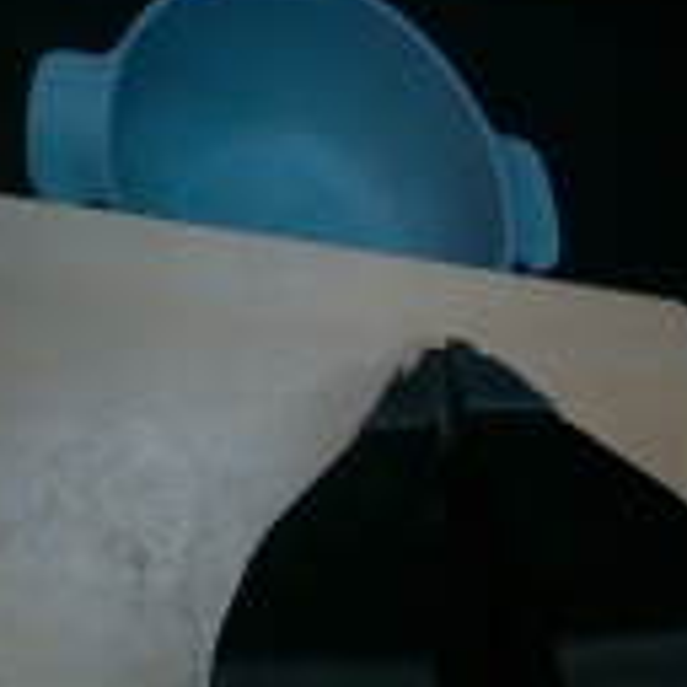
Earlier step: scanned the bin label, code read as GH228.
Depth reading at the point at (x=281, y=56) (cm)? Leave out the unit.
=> 25.9
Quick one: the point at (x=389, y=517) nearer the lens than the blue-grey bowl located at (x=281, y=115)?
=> Yes
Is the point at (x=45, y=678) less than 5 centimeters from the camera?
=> No
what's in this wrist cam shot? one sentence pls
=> A blue bowl with two side handles sits at the far edge of a light wood-look surface, with a dark gripper reaching in from the bottom and a black background.
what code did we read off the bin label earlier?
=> GH228
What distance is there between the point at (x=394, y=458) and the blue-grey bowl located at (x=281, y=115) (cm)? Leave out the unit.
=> 17.4
